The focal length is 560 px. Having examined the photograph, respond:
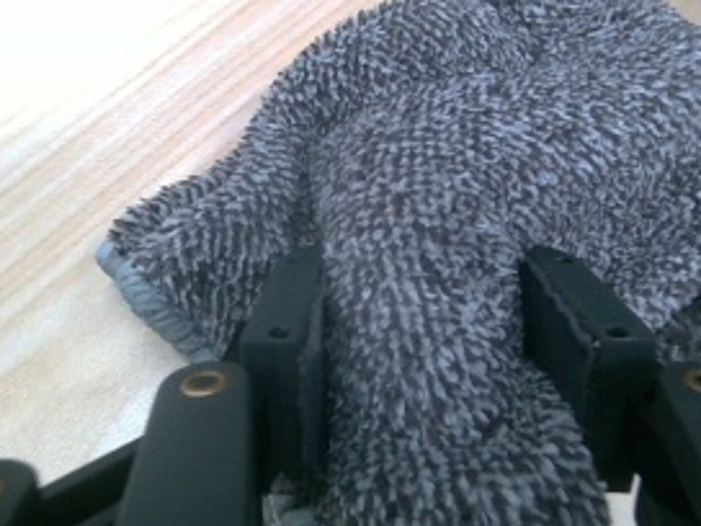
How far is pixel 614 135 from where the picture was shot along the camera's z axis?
0.314 ft

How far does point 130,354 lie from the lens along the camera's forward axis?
0.112 m

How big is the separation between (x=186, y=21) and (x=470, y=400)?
0.413 feet

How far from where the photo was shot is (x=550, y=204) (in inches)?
3.63

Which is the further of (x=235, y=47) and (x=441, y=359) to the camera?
(x=235, y=47)

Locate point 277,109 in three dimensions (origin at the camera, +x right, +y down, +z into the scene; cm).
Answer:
(-1.5, -3.2, 11.9)

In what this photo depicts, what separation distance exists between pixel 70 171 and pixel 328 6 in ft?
0.263

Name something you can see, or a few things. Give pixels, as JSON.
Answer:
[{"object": "grey towel", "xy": [545, 140]}]

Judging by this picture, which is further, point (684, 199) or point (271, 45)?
point (271, 45)

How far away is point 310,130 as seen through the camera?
11.7 cm

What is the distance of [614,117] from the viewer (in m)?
0.097

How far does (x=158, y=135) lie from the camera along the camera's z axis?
0.439 ft

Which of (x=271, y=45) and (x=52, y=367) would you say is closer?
(x=52, y=367)

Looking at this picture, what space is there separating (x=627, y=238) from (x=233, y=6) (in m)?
0.117

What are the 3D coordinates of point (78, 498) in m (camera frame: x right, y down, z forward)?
(-0.029, 0.025, 0.061)

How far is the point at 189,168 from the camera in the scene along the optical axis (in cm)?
13.1

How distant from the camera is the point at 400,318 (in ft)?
0.257
